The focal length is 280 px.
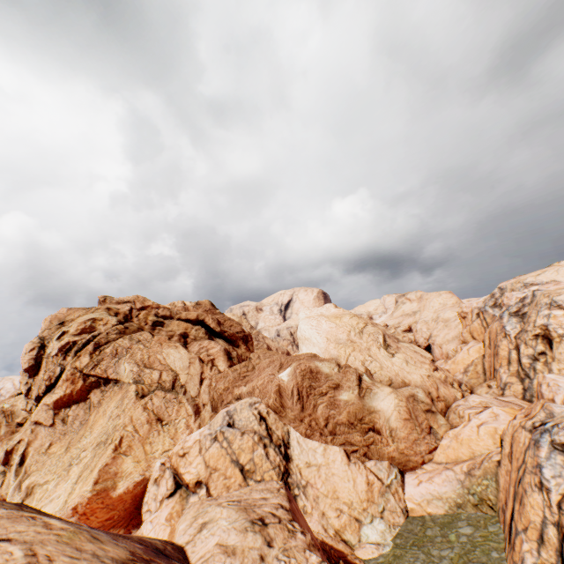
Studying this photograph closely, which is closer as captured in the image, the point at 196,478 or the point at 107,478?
the point at 196,478

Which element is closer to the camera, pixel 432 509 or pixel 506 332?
pixel 432 509

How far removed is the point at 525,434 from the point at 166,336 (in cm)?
3775

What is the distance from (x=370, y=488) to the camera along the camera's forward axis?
2367 centimetres

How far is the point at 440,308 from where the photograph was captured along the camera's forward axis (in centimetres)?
7181

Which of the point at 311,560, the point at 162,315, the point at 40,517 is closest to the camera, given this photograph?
the point at 40,517

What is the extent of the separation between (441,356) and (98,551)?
7104 centimetres

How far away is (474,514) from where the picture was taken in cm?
2083

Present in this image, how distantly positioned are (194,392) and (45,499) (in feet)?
49.6

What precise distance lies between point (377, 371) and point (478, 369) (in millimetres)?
22767

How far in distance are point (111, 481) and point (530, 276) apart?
209 ft

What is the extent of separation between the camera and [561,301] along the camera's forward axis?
30.8 m

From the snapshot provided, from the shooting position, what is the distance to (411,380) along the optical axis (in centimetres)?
3350

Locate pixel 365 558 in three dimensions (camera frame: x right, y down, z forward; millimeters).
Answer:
(5643, 18721, 19109)

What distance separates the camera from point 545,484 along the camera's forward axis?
47.2 ft

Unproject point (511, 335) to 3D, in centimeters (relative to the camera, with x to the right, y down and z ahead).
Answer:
(2887, 671, 3547)

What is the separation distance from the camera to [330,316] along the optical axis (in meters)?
43.7

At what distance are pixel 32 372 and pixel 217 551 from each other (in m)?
38.2

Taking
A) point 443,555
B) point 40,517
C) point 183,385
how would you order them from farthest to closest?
point 183,385
point 443,555
point 40,517

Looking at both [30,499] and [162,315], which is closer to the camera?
[30,499]

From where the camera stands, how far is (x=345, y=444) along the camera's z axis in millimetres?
26797

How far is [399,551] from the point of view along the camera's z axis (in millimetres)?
19031

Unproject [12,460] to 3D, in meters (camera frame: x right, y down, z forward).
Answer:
(-26.36, 17.47, 27.61)
